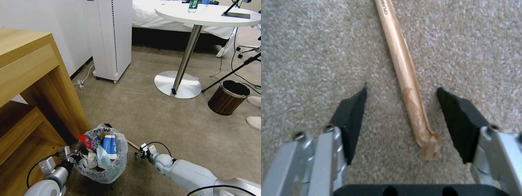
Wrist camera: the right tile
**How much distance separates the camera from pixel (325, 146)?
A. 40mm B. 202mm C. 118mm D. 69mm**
D.

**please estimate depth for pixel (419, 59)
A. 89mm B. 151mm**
B.

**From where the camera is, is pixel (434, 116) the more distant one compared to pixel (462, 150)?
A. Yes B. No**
A.

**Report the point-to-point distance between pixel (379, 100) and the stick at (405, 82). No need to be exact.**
33mm

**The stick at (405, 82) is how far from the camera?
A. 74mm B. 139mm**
B.

